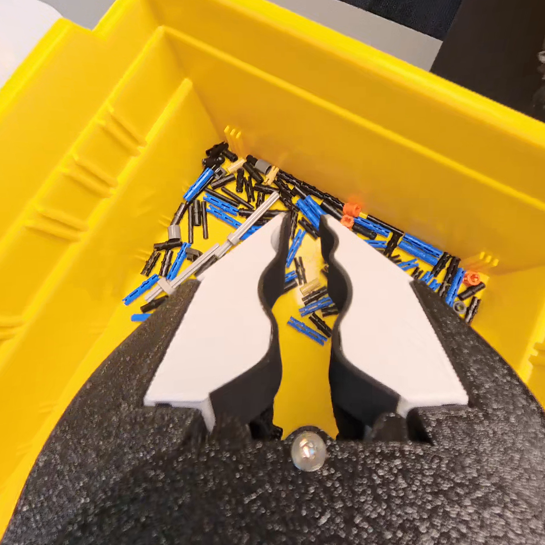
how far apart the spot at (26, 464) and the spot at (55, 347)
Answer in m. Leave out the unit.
0.074
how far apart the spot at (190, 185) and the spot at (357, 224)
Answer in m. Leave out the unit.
0.104
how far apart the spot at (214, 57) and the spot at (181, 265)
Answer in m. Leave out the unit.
0.112
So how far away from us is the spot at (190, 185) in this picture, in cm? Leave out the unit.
19.3
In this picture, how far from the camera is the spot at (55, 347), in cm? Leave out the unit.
17.0
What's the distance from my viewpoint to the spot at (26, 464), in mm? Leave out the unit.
192
